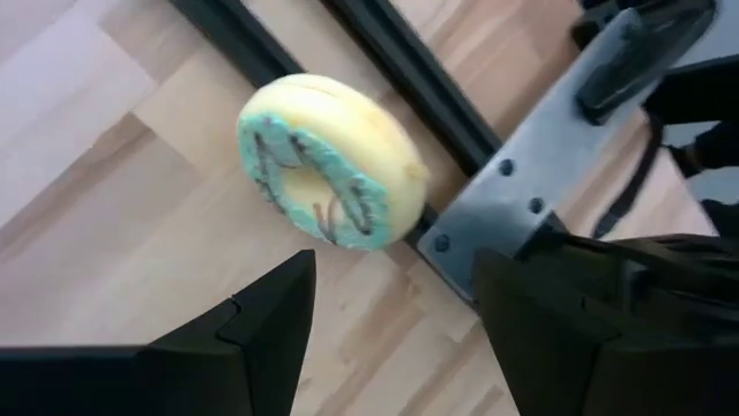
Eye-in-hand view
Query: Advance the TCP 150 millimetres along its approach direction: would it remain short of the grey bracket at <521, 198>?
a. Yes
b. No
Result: b
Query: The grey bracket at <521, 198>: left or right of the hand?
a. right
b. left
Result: a
